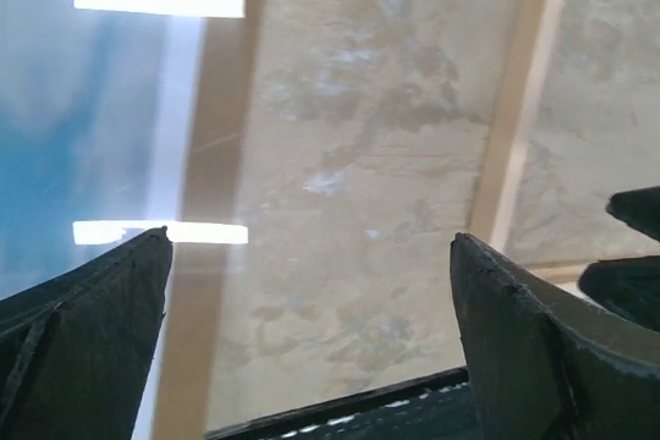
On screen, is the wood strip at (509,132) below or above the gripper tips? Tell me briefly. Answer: In the photo, the wood strip at (509,132) is above the gripper tips.
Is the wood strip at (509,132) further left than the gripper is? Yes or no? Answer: no
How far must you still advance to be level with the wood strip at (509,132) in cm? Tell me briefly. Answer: 16.0 cm ahead.
